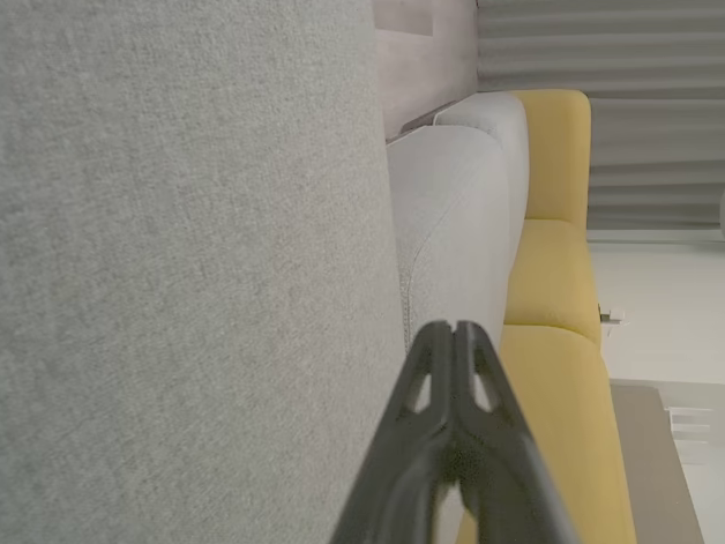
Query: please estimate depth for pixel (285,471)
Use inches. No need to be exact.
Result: About 9 inches.
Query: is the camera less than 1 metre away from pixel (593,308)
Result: No.
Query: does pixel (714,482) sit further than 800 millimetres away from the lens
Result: Yes.
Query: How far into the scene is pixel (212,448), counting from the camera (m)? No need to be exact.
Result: About 0.19 metres.
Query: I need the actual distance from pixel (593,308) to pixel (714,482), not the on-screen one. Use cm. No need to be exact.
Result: About 72 centimetres.
